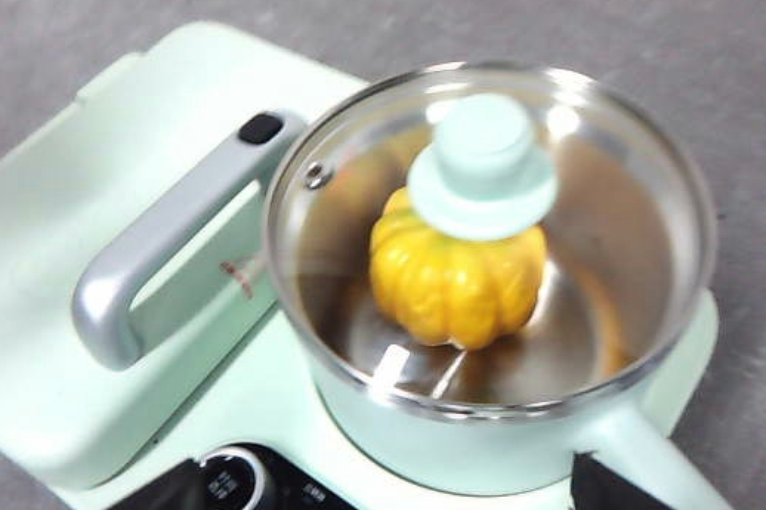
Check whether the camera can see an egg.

no

